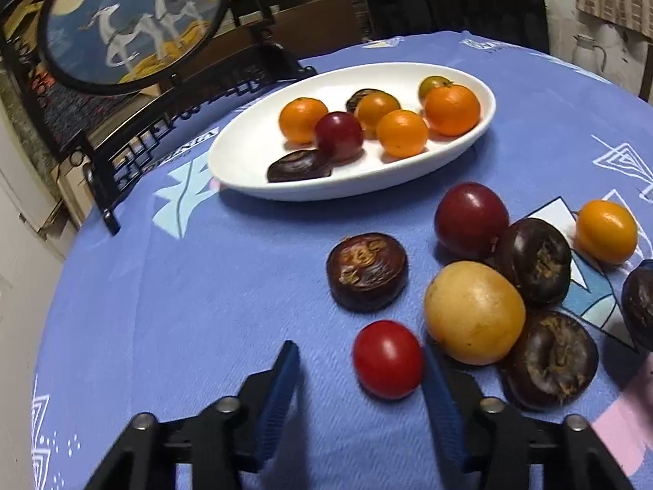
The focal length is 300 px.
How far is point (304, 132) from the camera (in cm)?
22.7
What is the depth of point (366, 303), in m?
0.139
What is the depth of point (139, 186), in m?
0.320
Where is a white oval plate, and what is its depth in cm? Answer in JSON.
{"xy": [251, 141], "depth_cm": 26.1}
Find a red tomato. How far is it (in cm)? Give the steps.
Pixel: (388, 361)
Edges: (356, 371), (421, 348)
Size in the image = √((421 − 356)² + (371 − 348)²) = 69 px
Actual size ≈ 2.6 cm
Distance = focal length × actual size ÷ size in the image = 300 × 2.6 ÷ 69 = 11.3 cm
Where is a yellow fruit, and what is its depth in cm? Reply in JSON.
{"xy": [474, 311], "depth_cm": 9.8}
